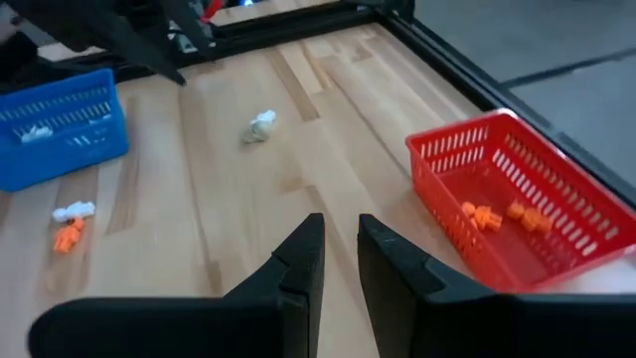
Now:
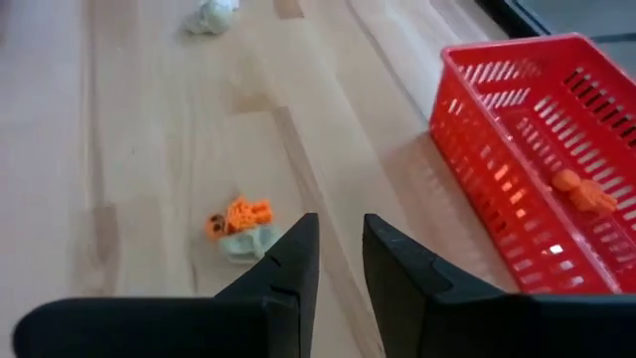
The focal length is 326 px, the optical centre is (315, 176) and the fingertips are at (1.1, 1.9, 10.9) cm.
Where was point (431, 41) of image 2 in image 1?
[415, 120]
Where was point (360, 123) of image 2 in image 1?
[365, 189]
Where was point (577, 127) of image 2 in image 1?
[520, 171]
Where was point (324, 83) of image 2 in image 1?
[338, 164]
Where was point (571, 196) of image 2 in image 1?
[521, 221]
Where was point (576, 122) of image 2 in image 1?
[518, 168]
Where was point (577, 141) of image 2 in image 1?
[522, 181]
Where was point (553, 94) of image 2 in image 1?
[500, 150]
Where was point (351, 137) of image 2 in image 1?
[360, 200]
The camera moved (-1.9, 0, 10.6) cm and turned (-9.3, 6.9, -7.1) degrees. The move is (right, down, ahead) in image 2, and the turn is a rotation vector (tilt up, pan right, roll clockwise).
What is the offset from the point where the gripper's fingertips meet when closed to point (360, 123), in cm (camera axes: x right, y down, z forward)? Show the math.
In image 1: (365, 189)
Lens distortion: small
Without the rotation = (365, 189) rotated by (9.3, -6.9, 7.1) degrees = (327, 140)
Shift in x = 327 - 360 = -33 px
Pixels from centre = 327 - 315 = 12 px
Depth = (focal length * move right - pixels from centre * move ahead) / shift = (326 * (-1.9) - 12 * 10.6) / (-33) = (-619.4 - 127.2) / (-33) = -746.6 / (-33) = 22.6 cm
Right of the camera = (x - centre x) * depth / focal length = (360 - 315) * 22.6 / 326 = 3.1 cm
Down from the camera = (y - centre y) * depth / focal length = (123 - 176) * 22.6 / 326 = -3.7 cm
Offset = (right, down, depth) - fingertips = (3.1, -3.7, 22.6) - (1.1, 1.9, 10.9) = (2.0, -5.6, 11.7) cm
Between the fingers? no
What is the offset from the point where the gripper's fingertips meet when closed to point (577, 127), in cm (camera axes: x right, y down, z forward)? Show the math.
In image 1: (520, 171)
Lens distortion: small
Without the rotation = (520, 171) rotated by (9.3, -6.9, 7.1) degrees = (473, 141)
Shift in x = 473 - 577 = -104 px
Pixels from centre = 473 - 315 = 158 px
Depth = (focal length * move right - pixels from centre * move ahead) / shift = (326 * (-1.9) - 158 * 10.6) / (-104) = (-619.4 - 1674.8) / (-104) = -2294.2 / (-104) = 22.1 cm
Right of the camera ~ 18.1 cm
Down from the camera ~ -3.3 cm
Offset = (right, down, depth) - fingertips = (18.1, -3.3, 22.1) - (1.1, 1.9, 10.9) = (17.0, -5.2, 11.2) cm
Between the fingers? no
